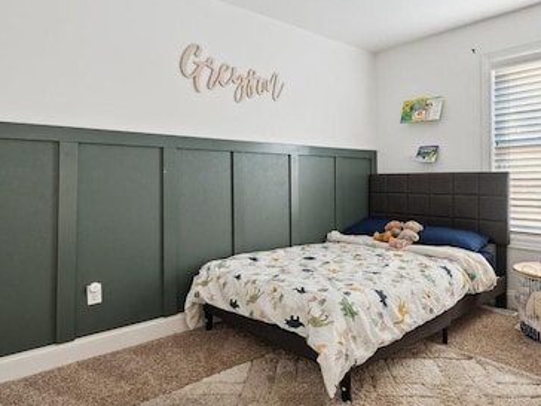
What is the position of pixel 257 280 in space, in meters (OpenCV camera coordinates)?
(-0.06, 0.46, 2.55)

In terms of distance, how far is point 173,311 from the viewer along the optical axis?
3.10 metres

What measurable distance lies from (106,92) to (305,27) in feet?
6.26

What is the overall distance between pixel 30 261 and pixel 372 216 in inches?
121

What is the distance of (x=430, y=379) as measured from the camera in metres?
2.20

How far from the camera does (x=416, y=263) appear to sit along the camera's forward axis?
2.73 m

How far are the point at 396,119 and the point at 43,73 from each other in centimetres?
313

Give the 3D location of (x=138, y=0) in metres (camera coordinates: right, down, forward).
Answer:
(-0.88, -1.39, 2.88)

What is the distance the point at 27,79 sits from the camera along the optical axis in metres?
2.55

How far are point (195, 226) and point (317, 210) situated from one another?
49.8 inches

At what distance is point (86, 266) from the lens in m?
2.78

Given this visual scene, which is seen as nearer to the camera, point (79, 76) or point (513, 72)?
point (79, 76)

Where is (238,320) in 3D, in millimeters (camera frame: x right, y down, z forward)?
(-177, 728, 2658)

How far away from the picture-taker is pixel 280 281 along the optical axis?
8.04ft

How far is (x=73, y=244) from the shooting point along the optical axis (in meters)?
2.70

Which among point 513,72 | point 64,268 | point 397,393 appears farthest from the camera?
point 513,72

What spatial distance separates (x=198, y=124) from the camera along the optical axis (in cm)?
320

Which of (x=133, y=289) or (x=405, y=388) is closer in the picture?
(x=405, y=388)

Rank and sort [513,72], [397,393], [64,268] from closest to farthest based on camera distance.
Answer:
[397,393]
[64,268]
[513,72]

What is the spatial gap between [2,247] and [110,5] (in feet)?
5.32

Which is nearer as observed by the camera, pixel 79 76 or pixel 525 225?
pixel 79 76

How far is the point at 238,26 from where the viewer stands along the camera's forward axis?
3.35m

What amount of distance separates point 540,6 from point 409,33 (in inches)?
45.3
